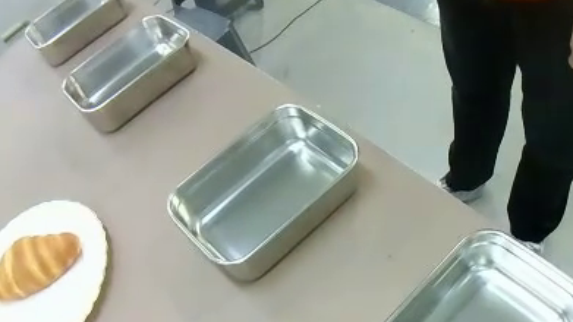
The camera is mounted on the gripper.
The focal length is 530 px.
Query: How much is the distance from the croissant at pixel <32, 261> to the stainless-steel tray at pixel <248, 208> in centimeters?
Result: 26.0
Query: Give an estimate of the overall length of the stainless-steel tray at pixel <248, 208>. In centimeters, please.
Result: 19.0
